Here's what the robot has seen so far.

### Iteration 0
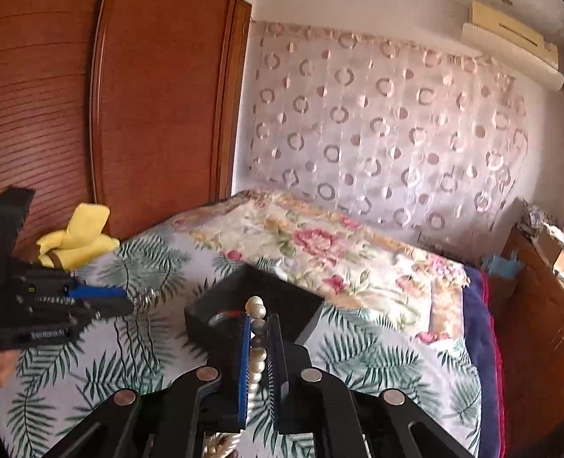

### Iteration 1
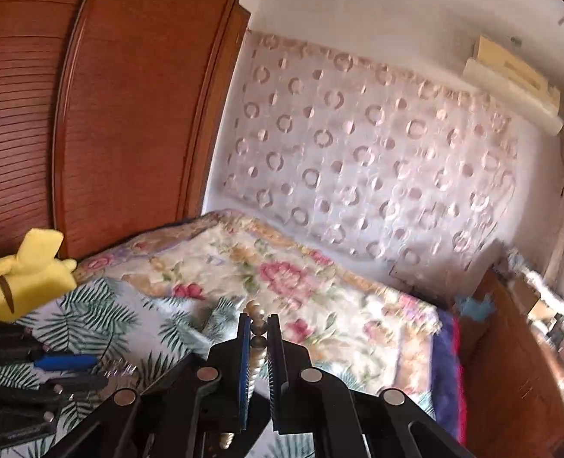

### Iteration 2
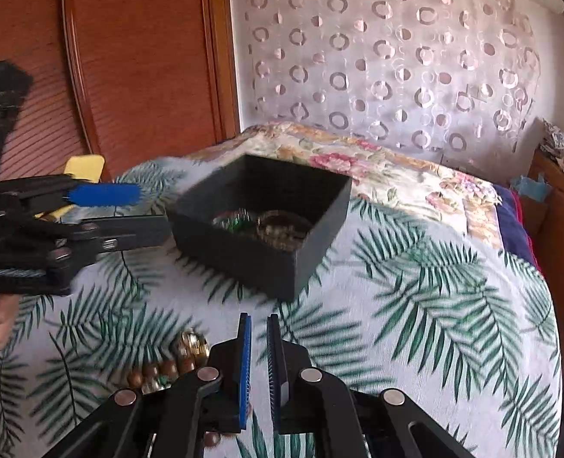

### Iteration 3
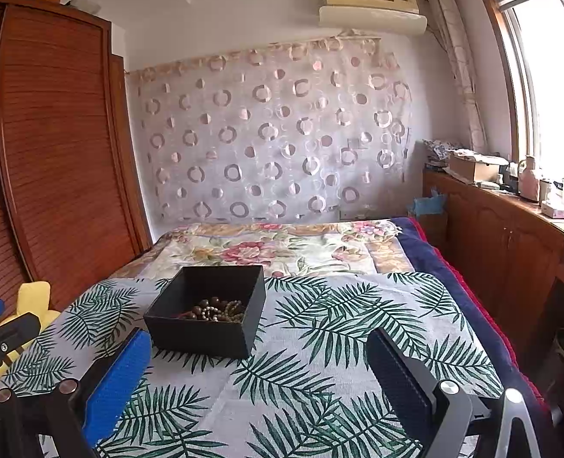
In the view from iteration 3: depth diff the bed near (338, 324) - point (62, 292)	-44.8 centimeters
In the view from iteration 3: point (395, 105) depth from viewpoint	184.2 centimeters
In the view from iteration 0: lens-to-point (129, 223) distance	99.1 centimeters
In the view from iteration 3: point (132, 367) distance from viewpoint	8.0 centimeters
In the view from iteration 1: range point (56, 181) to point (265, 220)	174.3 centimeters
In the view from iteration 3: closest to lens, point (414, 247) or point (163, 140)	Point (414, 247)
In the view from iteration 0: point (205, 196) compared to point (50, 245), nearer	Point (50, 245)
